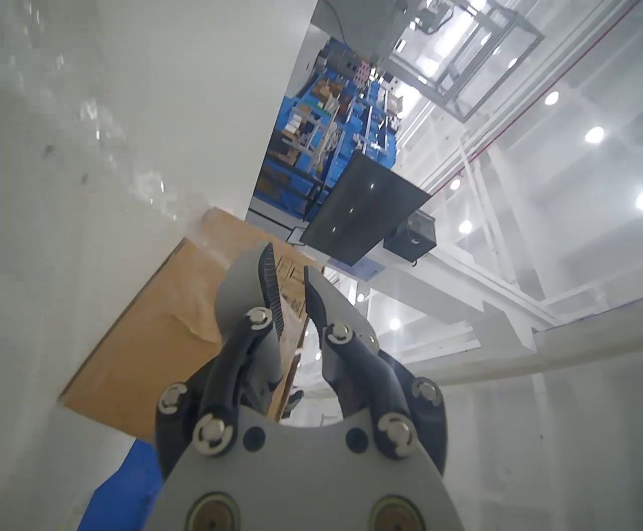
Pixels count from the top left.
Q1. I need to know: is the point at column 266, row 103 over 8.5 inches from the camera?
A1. yes

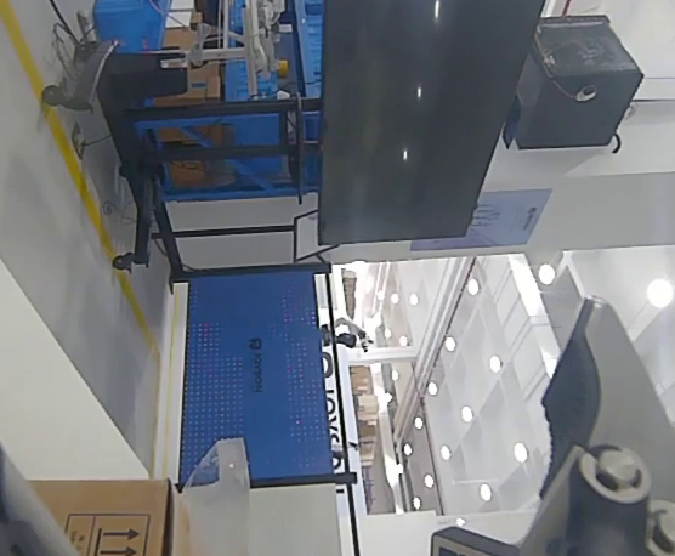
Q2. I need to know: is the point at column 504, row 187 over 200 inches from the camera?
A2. no

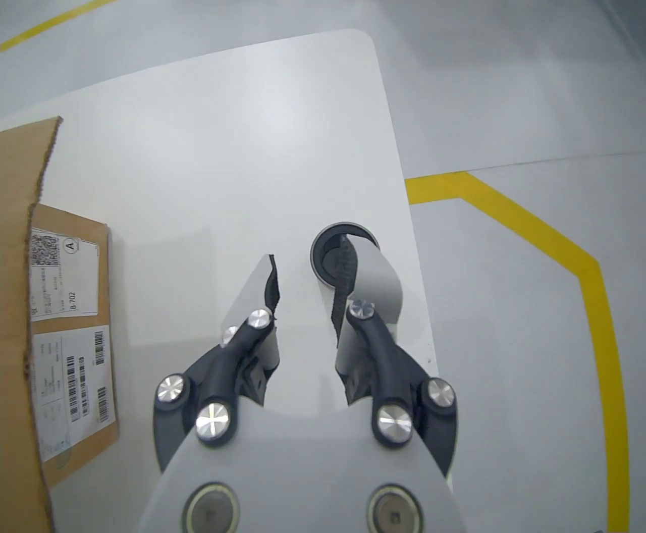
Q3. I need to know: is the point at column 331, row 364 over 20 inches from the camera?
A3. no

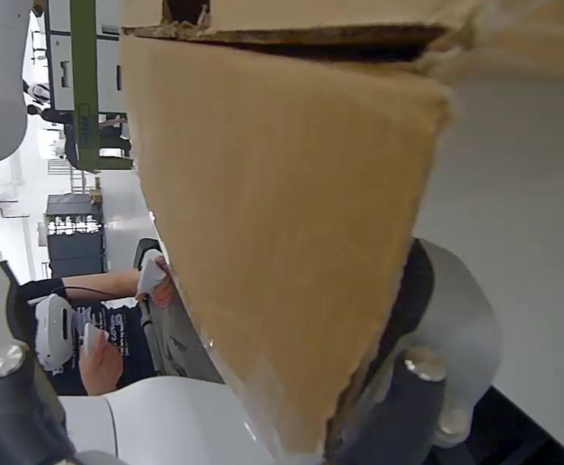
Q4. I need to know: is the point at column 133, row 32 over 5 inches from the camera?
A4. yes

